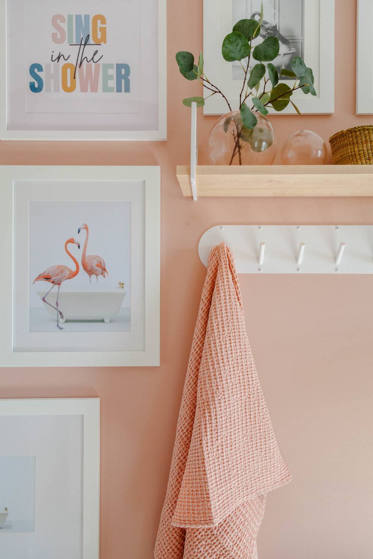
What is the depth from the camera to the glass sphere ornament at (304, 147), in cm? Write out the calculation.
Opposite edges: (281, 150), (327, 150)
Actual size parallel to the image plane: about 9.5 cm
Size in the image = 327 - 281 = 46 px
Focal length: about 400 px
Distance from the camera = focal length * actual size / size in the image = 400 * 9.5 / 46 = 82.6 cm
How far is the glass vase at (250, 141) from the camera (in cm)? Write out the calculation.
Opposite edges: (208, 140), (274, 140)
Actual size parallel to the image plane: about 13.4 cm
Size in the image = 274 - 208 = 66 px
Distance from the camera = focal length * actual size / size in the image = 400 * 13.4 / 66 = 81.2 cm
